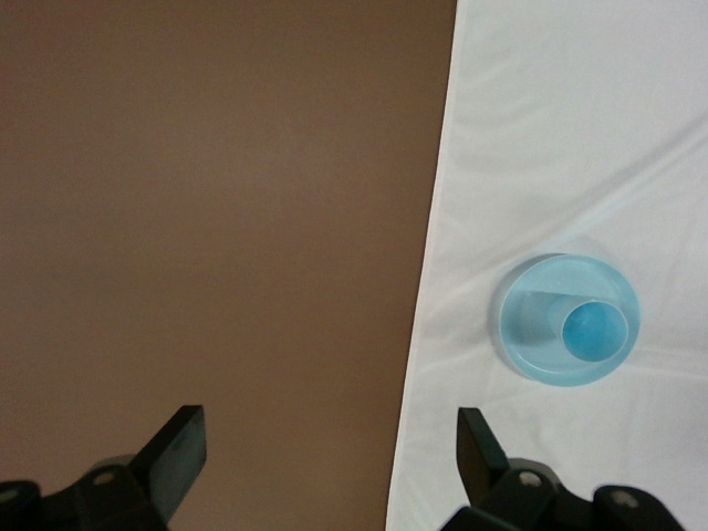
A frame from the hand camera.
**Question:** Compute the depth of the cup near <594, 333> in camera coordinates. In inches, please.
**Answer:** 21.0

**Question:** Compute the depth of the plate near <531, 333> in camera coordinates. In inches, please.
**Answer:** 23.4

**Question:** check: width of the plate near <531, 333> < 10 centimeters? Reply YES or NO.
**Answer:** NO

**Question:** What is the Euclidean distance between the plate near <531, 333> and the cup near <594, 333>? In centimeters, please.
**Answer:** 8.2

